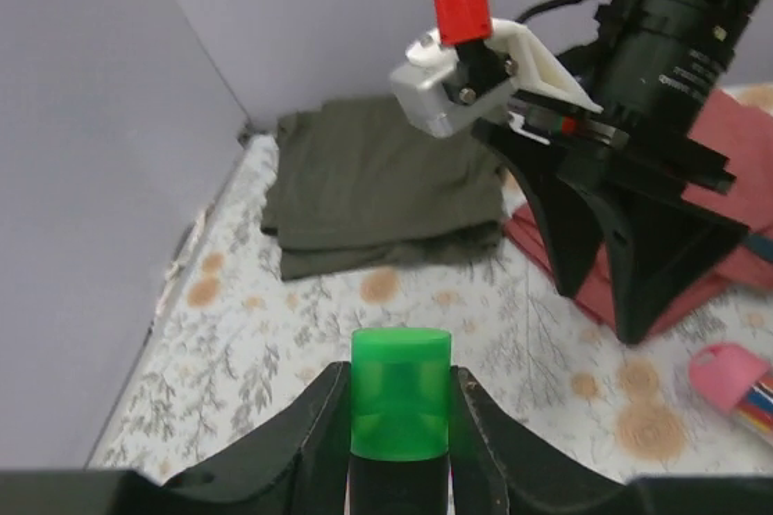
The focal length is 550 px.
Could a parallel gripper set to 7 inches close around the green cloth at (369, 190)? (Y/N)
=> N
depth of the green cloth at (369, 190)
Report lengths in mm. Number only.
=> 547
